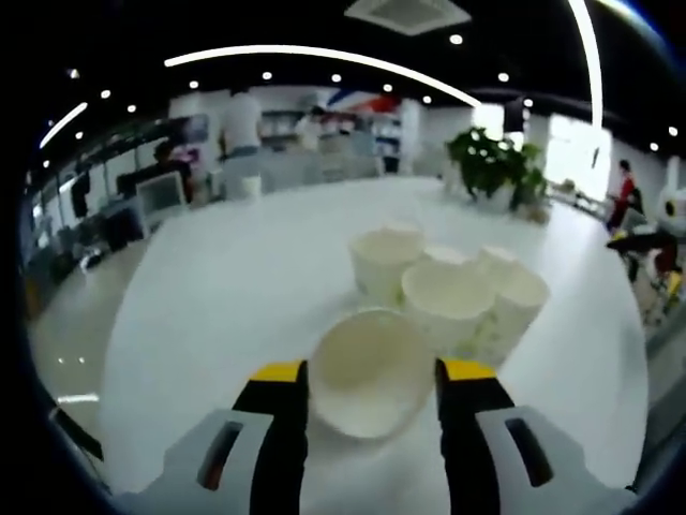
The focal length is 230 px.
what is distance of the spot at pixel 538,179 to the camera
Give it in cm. 58.8 centimetres
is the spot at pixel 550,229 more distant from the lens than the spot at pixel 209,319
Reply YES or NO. YES
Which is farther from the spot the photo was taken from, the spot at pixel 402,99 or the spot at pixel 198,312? the spot at pixel 402,99
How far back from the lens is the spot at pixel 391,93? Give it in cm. 461.4 centimetres
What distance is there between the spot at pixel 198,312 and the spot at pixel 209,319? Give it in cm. 2.7 centimetres
